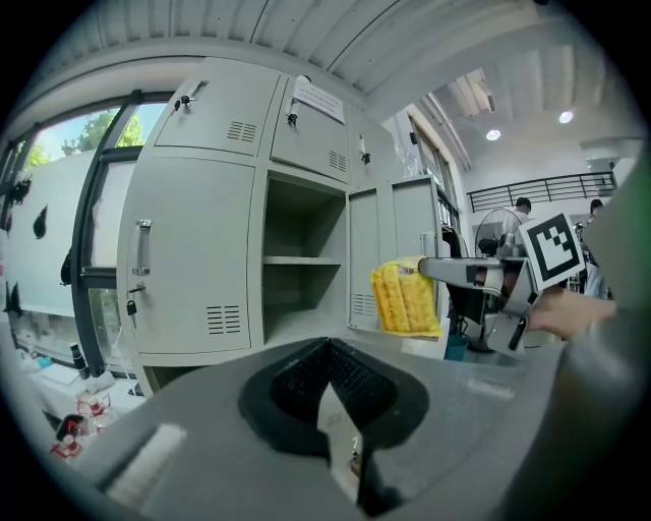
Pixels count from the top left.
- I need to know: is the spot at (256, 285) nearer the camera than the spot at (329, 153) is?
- Yes
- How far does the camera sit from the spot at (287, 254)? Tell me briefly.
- 75.5 cm or so.
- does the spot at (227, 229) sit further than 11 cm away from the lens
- Yes
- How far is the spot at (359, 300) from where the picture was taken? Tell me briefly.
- Estimated at 44.0 cm.
